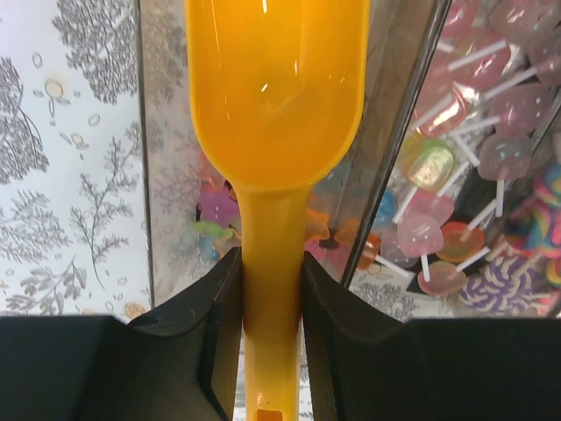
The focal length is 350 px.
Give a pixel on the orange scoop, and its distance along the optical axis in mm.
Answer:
(277,89), 117 mm

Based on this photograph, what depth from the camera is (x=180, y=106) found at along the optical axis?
16.5 centimetres

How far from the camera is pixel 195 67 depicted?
0.113 meters

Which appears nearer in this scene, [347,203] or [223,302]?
[223,302]

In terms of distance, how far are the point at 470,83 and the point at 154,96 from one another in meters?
0.139

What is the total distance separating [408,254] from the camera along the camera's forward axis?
18.3 cm

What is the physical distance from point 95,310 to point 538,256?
28.2 centimetres

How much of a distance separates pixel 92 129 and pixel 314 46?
12.5 centimetres

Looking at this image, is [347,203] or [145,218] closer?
[347,203]

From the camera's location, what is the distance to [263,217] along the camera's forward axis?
4.65 inches

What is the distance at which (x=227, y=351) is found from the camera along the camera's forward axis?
0.089 metres

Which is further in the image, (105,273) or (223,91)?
(105,273)

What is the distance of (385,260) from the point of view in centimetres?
19.2

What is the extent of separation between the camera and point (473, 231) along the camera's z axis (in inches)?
6.68

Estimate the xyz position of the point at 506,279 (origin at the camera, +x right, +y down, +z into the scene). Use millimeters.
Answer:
(125, 35, 183)

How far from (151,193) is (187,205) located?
0.021m

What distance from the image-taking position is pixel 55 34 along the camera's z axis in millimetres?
154

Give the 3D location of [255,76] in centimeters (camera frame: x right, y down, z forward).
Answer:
(-0.6, -4.6, 11.6)
